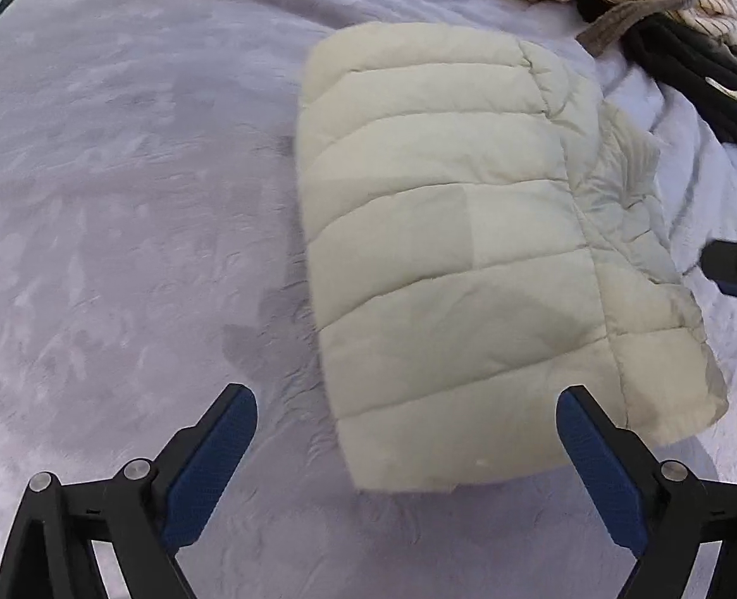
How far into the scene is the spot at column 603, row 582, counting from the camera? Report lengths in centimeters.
about 18.3 centimeters

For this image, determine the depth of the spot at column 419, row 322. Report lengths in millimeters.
about 163 millimeters

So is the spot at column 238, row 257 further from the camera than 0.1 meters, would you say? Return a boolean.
true

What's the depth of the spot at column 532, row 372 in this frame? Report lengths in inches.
about 6.0 inches

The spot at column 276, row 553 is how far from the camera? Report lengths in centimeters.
about 17.2 centimeters

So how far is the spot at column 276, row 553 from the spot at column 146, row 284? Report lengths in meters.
about 0.171 meters

